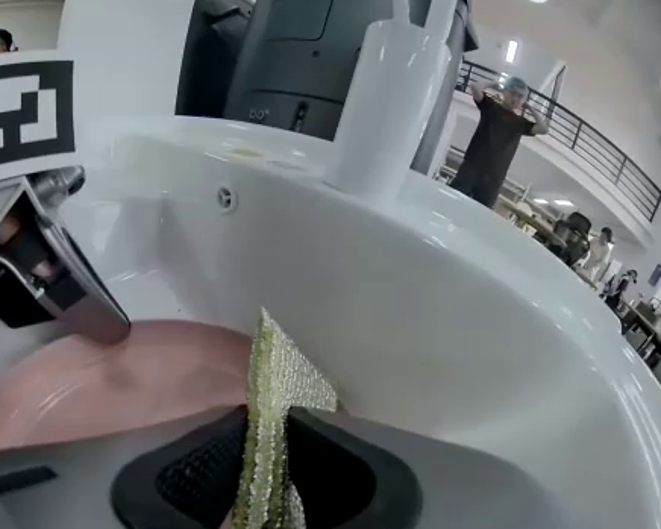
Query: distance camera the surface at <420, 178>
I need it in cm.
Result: 20.7 cm
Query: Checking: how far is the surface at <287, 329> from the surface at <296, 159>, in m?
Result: 0.154 m
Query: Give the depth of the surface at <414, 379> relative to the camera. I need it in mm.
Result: 132 mm
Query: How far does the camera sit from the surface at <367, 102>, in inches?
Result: 5.0 in
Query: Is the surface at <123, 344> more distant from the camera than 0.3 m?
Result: no
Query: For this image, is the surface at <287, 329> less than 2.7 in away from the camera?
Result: no
